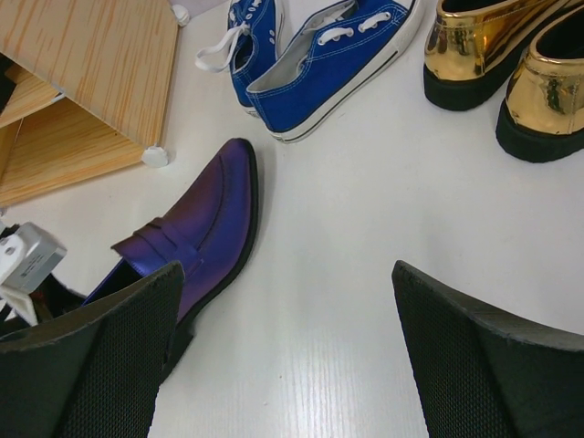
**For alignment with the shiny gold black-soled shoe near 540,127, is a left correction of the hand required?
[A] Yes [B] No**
[B]

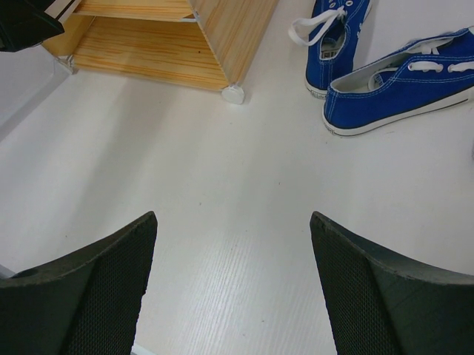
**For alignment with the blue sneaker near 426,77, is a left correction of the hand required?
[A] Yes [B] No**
[B]

